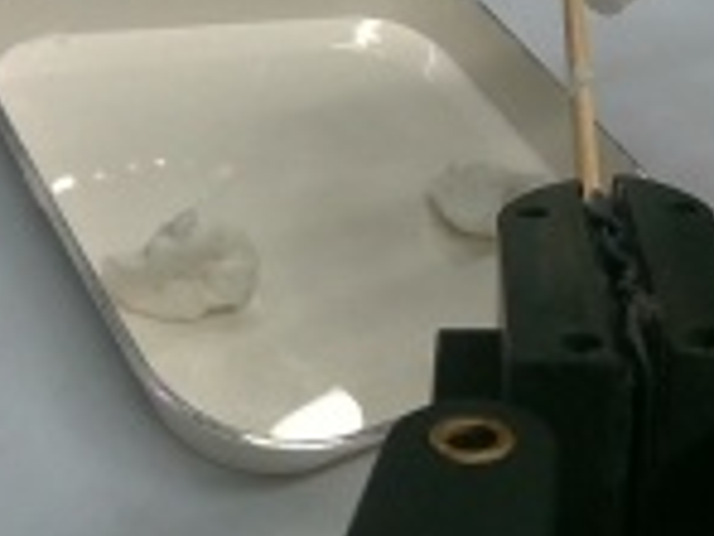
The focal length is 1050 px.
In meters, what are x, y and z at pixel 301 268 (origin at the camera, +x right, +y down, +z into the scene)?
(-0.012, 0.000, 0.239)

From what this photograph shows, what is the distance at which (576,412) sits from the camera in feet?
0.260

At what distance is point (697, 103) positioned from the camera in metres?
0.350

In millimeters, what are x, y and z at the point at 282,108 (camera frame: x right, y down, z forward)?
(-19, -42, 278)

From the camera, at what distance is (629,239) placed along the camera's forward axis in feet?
0.326

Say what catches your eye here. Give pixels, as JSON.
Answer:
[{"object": "thin wooden skewer", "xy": [576, 50]}]

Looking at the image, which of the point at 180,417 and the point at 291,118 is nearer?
the point at 180,417

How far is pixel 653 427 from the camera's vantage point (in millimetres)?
79

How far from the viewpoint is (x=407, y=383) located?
223 millimetres

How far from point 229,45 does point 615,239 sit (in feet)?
0.673

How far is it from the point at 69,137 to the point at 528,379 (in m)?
0.188

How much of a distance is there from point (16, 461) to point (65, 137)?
0.277 feet

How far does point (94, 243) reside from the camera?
226mm

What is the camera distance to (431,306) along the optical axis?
241 mm

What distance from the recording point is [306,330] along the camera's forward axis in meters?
0.226

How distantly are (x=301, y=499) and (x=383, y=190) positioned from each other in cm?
9.2

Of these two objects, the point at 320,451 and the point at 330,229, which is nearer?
the point at 320,451

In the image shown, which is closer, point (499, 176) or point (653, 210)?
point (653, 210)
